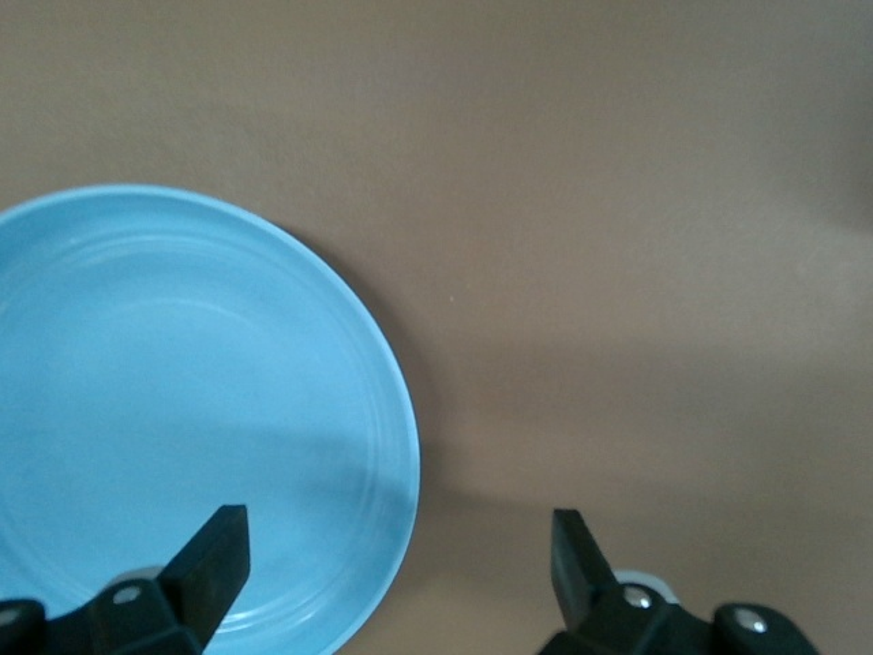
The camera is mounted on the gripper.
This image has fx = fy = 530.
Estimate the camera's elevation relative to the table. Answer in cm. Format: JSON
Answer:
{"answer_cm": 20.8}
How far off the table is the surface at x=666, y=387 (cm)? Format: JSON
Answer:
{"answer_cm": 0.0}
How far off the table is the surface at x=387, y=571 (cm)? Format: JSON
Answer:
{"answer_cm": 1.6}
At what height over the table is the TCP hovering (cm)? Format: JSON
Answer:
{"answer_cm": 5.3}
